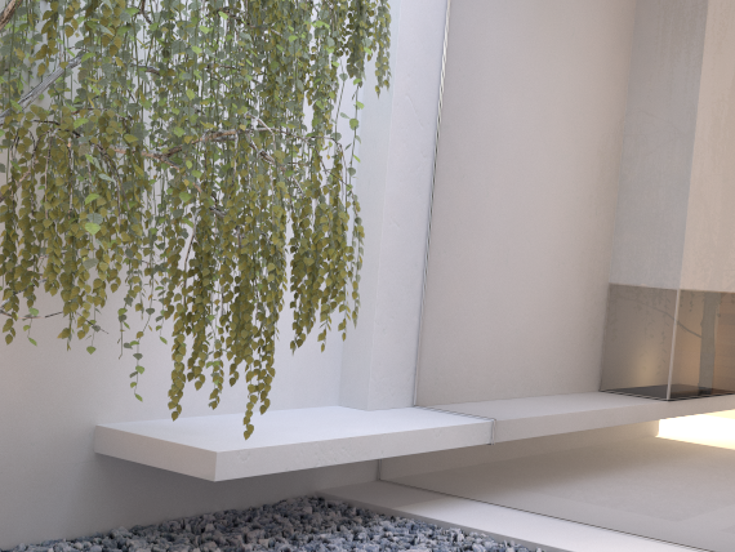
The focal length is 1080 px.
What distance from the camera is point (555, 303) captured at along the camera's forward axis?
4748 mm

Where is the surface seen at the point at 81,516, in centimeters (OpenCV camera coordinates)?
(-100, 90, 443)

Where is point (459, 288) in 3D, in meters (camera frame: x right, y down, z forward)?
(0.41, 0.05, 5.15)

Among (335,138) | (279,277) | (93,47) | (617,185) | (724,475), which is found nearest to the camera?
(93,47)

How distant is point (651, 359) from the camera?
4375 mm

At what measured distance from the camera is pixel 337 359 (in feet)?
17.1

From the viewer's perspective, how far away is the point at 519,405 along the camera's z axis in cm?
486

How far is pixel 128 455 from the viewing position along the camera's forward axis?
4295mm

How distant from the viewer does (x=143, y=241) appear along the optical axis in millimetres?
2962

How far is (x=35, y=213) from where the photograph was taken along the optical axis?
2.82 m

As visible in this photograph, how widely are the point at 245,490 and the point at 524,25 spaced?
7.71ft

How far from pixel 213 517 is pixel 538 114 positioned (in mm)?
2163

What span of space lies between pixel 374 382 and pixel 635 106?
67.4 inches

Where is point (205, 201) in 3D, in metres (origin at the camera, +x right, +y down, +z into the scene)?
(-0.39, -0.18, 2.98)

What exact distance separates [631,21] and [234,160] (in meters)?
2.29

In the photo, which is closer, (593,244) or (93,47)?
(93,47)

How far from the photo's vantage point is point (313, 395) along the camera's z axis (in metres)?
5.15

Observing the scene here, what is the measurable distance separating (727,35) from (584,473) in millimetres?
1921

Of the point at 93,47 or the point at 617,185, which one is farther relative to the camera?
the point at 617,185

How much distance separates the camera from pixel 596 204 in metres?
4.62

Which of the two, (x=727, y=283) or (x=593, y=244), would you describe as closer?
(x=727, y=283)

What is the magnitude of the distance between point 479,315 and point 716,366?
4.13 feet

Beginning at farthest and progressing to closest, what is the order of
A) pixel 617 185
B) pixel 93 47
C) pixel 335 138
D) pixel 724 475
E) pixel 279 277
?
pixel 617 185, pixel 724 475, pixel 335 138, pixel 279 277, pixel 93 47
